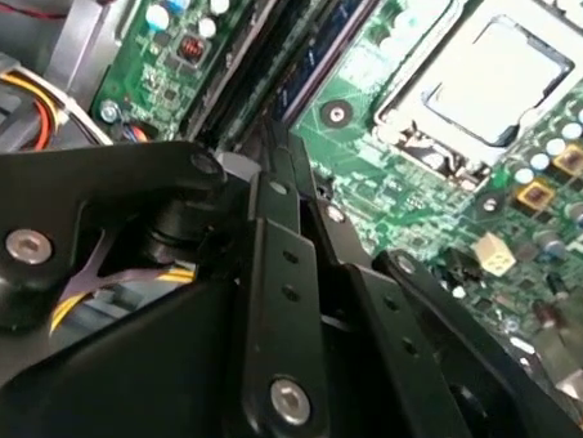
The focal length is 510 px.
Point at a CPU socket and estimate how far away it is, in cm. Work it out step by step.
Position in the image: (501, 58)
Endpoints: (431, 169), (539, 0)
Size in pixels = √((539 − 431)² + (169 − 0)²) = 201 px
Actual size ≈ 6.7 cm
Depth = focal length × actual size / size in pixels = 510 × 6.7 / 201 = 17.0 cm
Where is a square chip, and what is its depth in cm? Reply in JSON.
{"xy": [575, 159], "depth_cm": 18.5}
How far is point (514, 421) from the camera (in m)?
0.088
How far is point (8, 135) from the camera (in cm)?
15.9
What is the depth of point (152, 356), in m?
0.070
